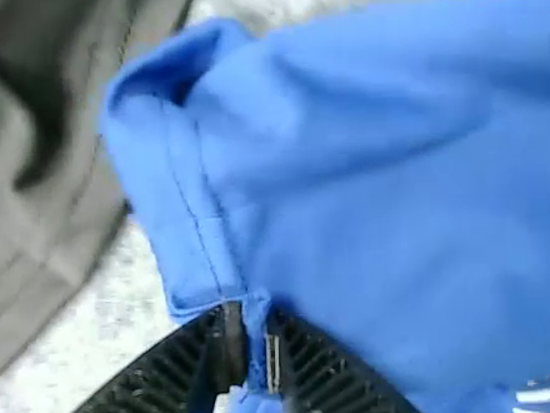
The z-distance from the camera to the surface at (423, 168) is 12.7 centimetres.
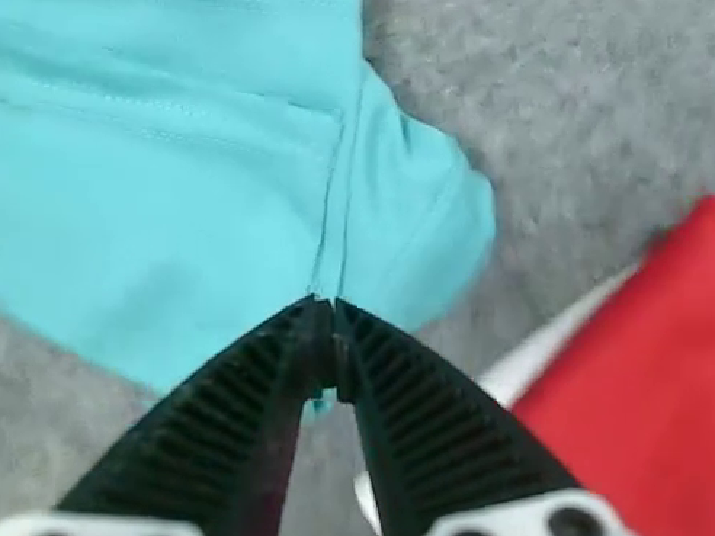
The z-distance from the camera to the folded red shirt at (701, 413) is 19.3 centimetres.
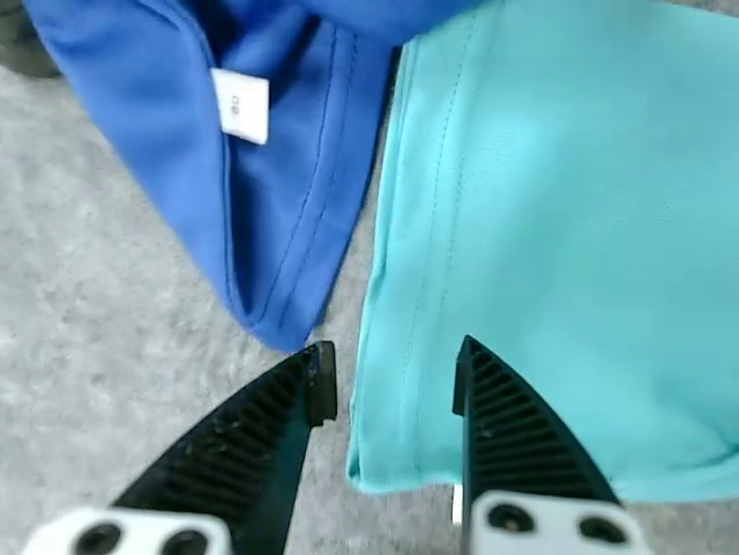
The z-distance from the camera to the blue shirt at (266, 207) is 14.9 centimetres.
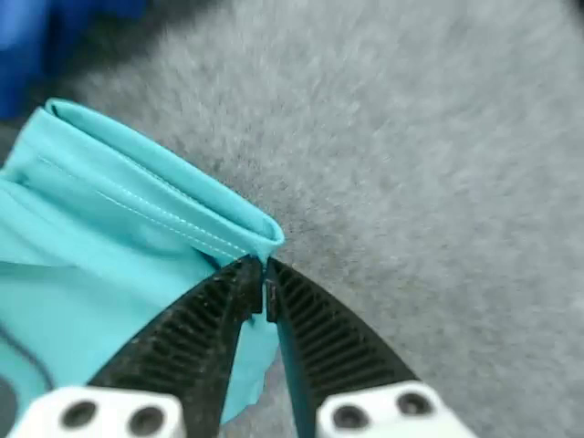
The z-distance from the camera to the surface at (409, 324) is 23.9 centimetres.
